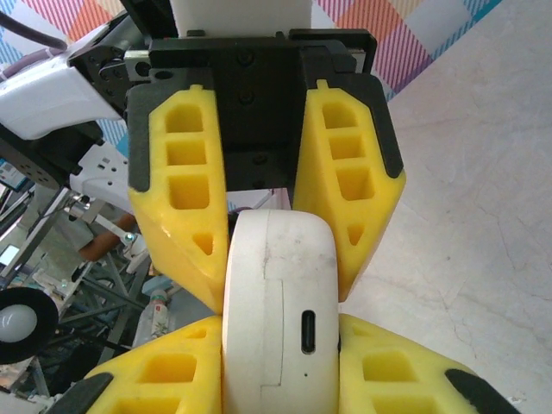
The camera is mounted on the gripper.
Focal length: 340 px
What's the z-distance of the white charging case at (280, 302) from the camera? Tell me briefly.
The estimated depth of the white charging case at (280, 302) from the camera is 71 millimeters.
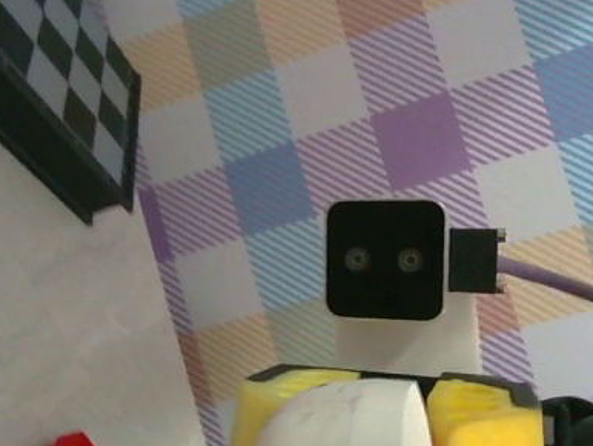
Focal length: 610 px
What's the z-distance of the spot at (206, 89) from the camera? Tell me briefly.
The estimated depth of the spot at (206, 89) from the camera is 703 millimeters.
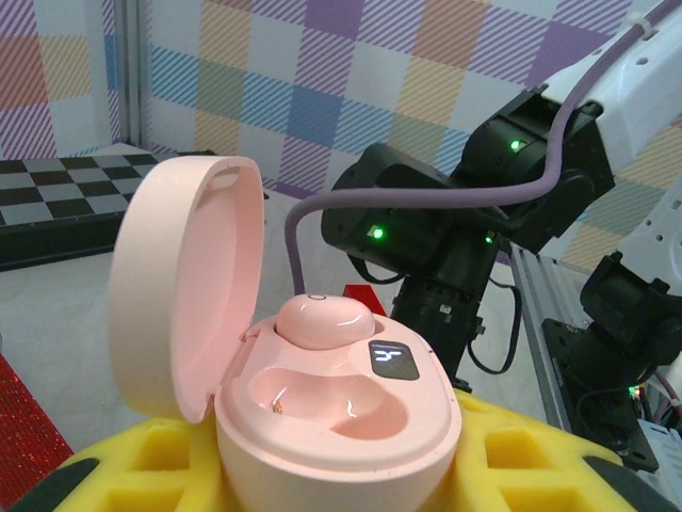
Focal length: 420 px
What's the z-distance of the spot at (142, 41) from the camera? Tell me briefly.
The estimated depth of the spot at (142, 41) from the camera is 716 millimeters.
